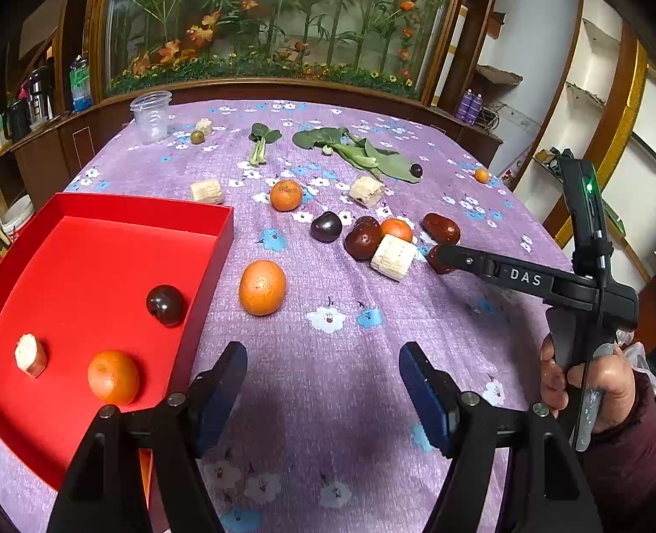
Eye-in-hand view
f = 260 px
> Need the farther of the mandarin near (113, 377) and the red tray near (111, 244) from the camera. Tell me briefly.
It would be the red tray.
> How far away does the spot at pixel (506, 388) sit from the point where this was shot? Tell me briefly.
Roughly 0.166 m from the viewpoint.
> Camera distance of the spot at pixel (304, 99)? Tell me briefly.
That's 1.112 m.
